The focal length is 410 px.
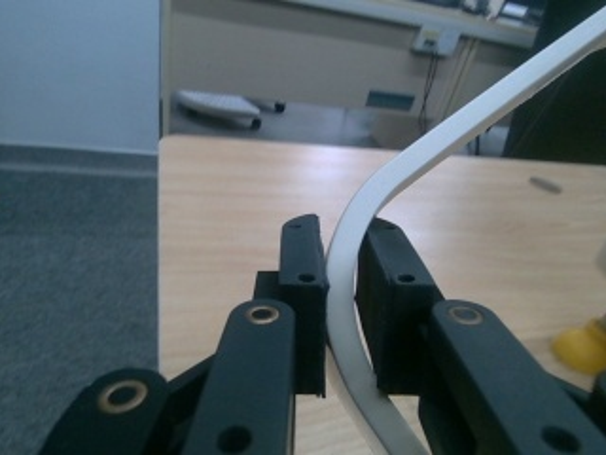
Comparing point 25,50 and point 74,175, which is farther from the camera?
point 74,175

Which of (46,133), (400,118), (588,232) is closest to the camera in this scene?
(588,232)

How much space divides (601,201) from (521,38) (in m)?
1.333

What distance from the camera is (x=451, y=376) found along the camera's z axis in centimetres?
6.4

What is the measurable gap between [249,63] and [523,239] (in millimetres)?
1245

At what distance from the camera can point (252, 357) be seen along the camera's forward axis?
0.200ft

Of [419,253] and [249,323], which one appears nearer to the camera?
[249,323]

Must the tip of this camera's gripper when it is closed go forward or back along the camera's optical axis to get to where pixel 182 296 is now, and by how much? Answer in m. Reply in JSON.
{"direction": "forward", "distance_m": 0.171}

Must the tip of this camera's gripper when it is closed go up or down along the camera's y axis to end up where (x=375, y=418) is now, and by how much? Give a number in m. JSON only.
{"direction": "down", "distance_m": 0.030}

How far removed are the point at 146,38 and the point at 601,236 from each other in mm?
1327

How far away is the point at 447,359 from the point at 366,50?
162.8 cm

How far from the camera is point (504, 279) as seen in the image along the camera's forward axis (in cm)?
38.4

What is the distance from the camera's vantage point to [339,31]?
1466 mm

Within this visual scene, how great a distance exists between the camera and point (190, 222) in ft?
1.174

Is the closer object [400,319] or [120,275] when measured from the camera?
[400,319]

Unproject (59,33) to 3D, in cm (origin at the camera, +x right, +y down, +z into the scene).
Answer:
(-73.8, -58.8, 122.4)

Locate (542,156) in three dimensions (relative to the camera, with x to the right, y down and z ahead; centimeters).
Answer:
(91.1, -27.0, 157.2)

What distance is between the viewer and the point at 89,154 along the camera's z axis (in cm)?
145.0

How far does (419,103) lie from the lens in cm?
171.8

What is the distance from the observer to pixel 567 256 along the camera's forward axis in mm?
445

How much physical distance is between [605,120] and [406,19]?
79.3 cm

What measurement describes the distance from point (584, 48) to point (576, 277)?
371 mm

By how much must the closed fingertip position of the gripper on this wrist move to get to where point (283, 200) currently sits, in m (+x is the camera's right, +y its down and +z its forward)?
(-0.029, -0.036, 0.311)

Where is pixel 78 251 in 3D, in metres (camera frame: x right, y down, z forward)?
(-0.624, 0.066, 1.128)

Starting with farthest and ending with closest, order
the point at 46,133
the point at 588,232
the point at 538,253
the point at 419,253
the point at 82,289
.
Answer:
the point at 46,133 > the point at 82,289 > the point at 588,232 > the point at 538,253 > the point at 419,253

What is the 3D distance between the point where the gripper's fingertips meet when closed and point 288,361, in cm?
5.5

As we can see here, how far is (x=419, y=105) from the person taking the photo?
1.722m
